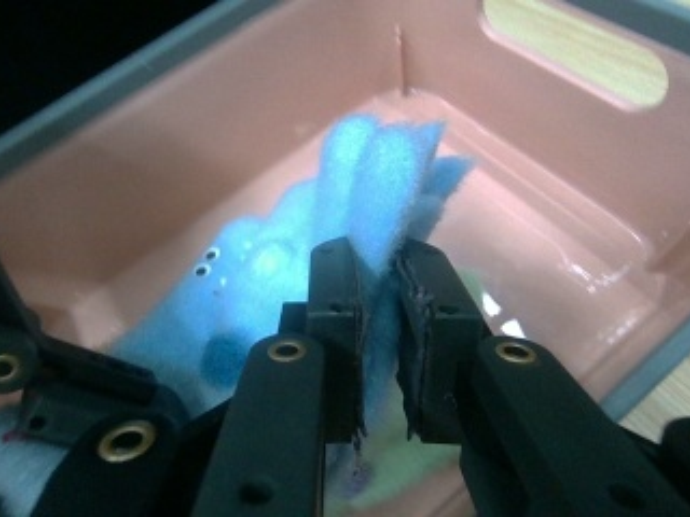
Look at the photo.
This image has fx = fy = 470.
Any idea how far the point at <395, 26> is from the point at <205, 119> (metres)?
~0.104 metres
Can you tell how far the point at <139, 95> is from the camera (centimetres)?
Somewhere near 18.2 centimetres.
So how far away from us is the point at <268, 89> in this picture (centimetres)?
Maybe 21.6 centimetres.
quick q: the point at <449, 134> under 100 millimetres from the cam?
no
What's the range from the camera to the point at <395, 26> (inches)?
Looks like 9.0 inches.
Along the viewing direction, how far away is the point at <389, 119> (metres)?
Approximately 0.255 metres.
